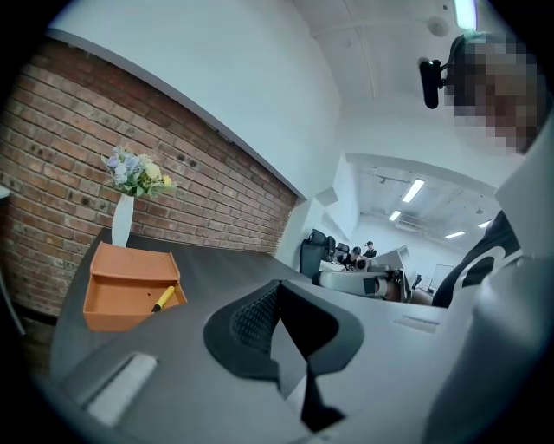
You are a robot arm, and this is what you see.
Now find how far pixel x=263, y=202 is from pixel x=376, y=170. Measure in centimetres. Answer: 311.9 cm
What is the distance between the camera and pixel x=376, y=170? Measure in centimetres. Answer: 261.7 cm
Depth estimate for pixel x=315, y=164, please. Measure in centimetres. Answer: 130.1 cm
